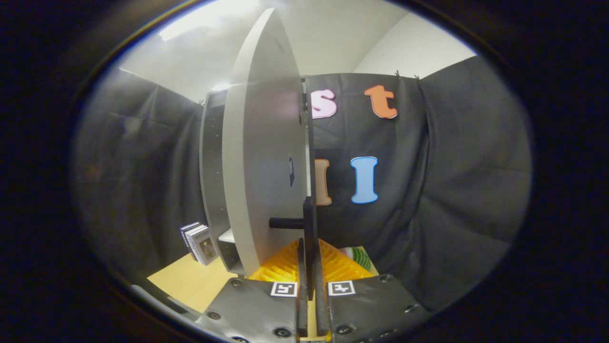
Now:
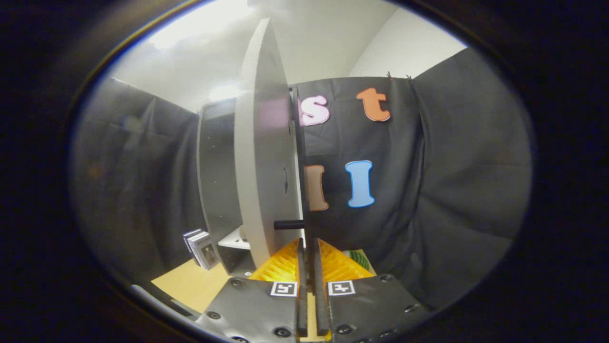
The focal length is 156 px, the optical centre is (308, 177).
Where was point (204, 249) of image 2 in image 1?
[202, 243]
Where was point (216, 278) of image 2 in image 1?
[215, 274]
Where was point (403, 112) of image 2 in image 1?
[410, 110]
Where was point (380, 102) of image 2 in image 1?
[388, 99]
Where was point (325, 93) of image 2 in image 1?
[333, 87]
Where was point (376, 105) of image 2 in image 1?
[383, 102]
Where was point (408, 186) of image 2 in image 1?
[412, 185]
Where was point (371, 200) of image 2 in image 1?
[374, 197]
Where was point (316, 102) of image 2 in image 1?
[323, 95]
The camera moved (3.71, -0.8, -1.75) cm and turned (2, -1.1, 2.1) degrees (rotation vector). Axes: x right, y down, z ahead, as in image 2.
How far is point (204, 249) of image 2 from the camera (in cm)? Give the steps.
In image 1: (202, 243)
Lens distortion: too large to triangulate
Estimated depth: about 64.4 cm
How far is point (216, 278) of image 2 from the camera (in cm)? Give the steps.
In image 1: (215, 274)
Lens distortion: too large to triangulate
Estimated depth: about 55.4 cm
